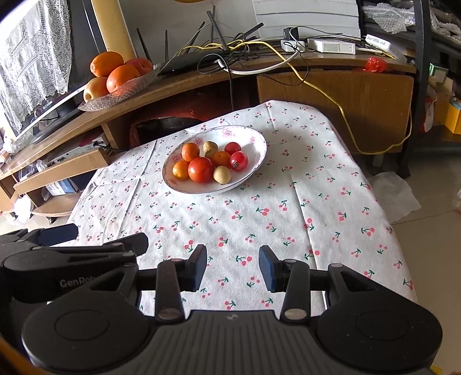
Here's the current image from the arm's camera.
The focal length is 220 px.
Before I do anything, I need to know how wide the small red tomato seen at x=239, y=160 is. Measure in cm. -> 3.1
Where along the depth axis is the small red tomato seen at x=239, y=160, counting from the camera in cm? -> 33.1
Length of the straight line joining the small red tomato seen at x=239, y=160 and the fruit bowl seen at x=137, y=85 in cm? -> 31.0
